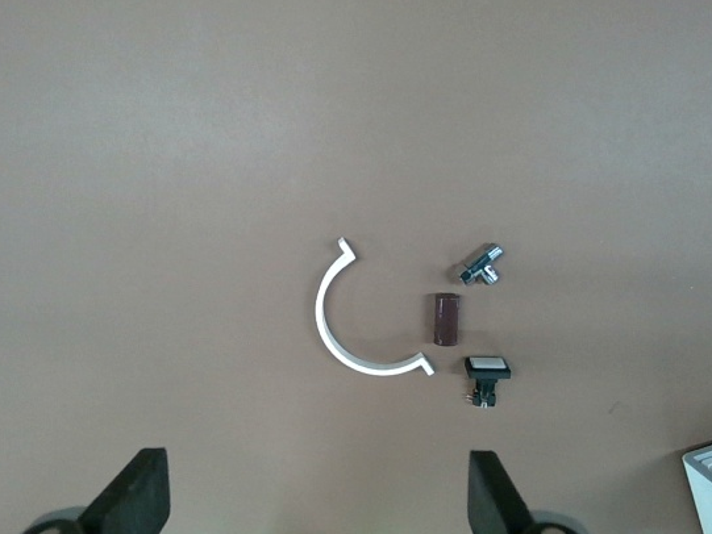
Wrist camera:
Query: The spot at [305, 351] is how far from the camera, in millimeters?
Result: 646 mm or so.
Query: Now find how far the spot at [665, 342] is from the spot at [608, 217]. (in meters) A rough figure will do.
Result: roughly 0.18 m
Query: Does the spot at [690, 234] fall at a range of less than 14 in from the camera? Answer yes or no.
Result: no
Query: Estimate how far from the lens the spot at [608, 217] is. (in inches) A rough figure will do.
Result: It's about 24 in away.
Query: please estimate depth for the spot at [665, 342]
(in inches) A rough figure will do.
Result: 25 in from the camera.
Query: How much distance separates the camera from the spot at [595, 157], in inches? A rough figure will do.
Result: Maybe 24 in.
